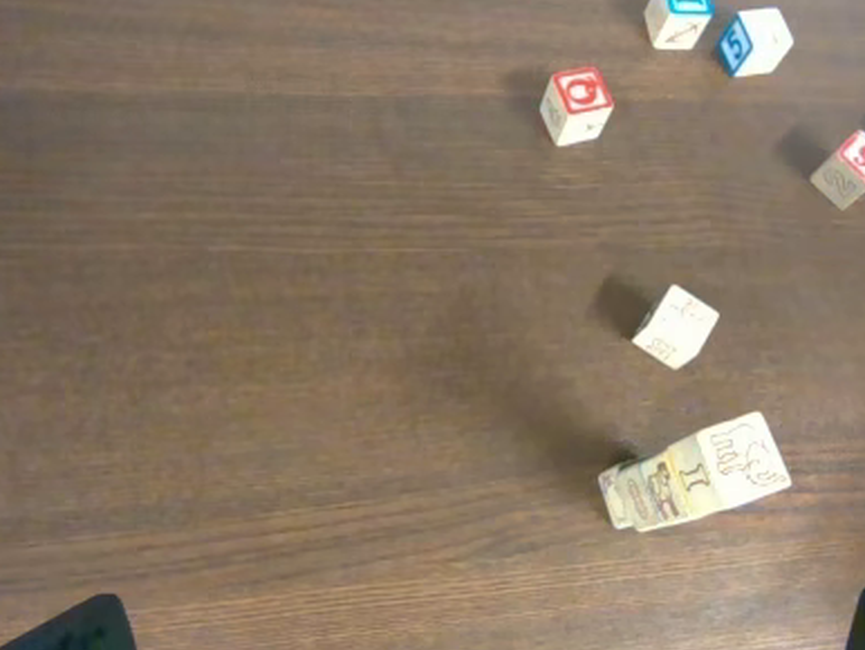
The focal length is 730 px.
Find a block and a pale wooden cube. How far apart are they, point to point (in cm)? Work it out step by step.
Block: pixel (577, 104), depth ≈ 42.3 cm
Pale wooden cube: pixel (677, 328), depth ≈ 39.1 cm
Gap across the image ≈ 14.2 cm
Depth gap = 42.3 - 39.1 = 3.2 cm
Straight-line distance = √(gap across the image² + depth gap²) = √(14.2² + 3.2²) = 14.6 cm
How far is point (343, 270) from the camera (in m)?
0.40
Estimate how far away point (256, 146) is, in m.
0.41
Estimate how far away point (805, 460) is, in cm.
41.5
